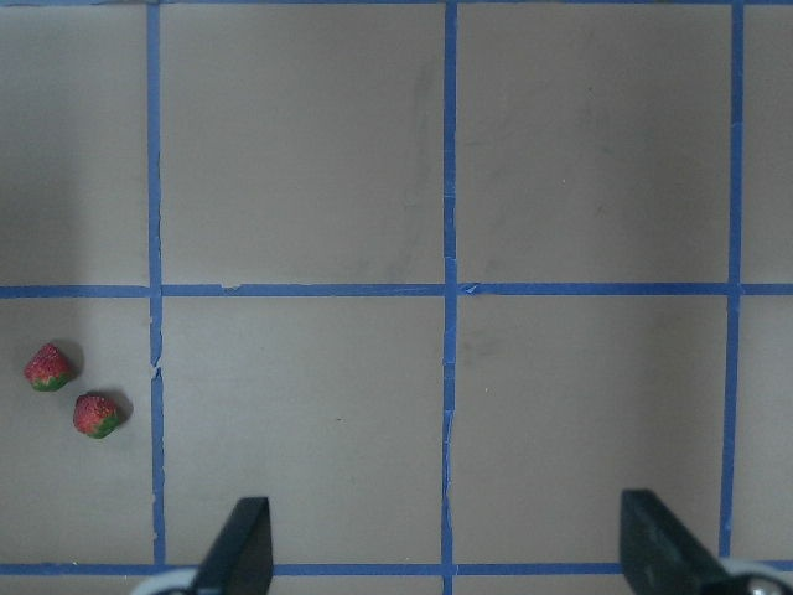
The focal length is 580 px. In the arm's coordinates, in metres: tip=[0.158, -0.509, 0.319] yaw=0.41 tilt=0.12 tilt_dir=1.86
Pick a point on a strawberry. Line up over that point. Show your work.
Strawberry: pixel (47, 371)
Going straight down, the gripper lands at: (412, 375)
Offset right in the picture ≈ -0.287 m
Offset up in the picture ≈ 0.012 m
Picture right, in the arm's axes = (cos(yaw), sin(yaw)) = (cos(0.41), sin(0.41)) = (0.917, 0.399)
Picture up, in the arm's axes = (-sin(yaw), cos(yaw)) = (-0.399, 0.917)
Move = offset right × picture right + offset up × picture up = -0.287 × (0.917, 0.399) + 0.012 × (-0.399, 0.917) = (-0.268, -0.104) m
Target = tip + move = (0.158, -0.509) + (-0.268, -0.104) = (-0.110, -0.613) m
Distance to move = √((-0.268)² + (-0.104)²) = 0.287 m
Already lined up (within 0.02 m)? 0.287 ≥ 0.02, so no
